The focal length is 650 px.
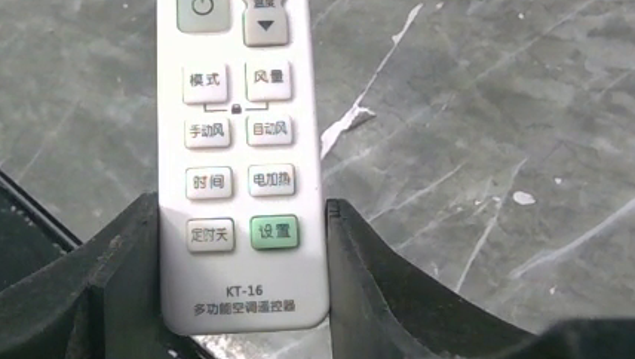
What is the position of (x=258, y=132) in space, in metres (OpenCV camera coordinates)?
(-0.013, -0.010, 0.138)

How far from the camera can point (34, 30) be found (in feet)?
1.209

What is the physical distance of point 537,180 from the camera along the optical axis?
0.899 ft

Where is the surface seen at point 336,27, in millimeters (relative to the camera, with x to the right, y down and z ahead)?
(9, -75, 313)

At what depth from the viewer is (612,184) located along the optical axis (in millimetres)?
266

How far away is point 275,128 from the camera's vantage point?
0.138 m

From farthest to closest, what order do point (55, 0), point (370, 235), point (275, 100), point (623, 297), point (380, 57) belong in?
1. point (55, 0)
2. point (380, 57)
3. point (623, 297)
4. point (275, 100)
5. point (370, 235)

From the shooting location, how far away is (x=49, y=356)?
0.213ft

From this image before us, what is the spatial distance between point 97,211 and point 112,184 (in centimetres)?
1.6

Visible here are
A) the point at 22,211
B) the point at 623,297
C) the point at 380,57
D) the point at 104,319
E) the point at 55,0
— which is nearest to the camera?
the point at 104,319

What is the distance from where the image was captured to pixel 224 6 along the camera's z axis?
0.469ft

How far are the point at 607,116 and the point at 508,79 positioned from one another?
0.139 feet

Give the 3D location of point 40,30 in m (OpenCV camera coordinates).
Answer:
(-0.166, -0.089, 0.367)

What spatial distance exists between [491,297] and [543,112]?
0.265 ft

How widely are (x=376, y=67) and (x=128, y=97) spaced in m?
0.135

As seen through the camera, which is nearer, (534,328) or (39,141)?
(534,328)

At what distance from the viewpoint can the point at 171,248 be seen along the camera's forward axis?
13.2cm

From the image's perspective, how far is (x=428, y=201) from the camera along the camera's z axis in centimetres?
28.5

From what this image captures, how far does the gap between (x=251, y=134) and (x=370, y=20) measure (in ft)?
0.620

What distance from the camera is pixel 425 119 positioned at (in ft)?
0.959

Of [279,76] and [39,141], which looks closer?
[279,76]

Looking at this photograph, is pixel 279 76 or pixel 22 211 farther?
pixel 22 211
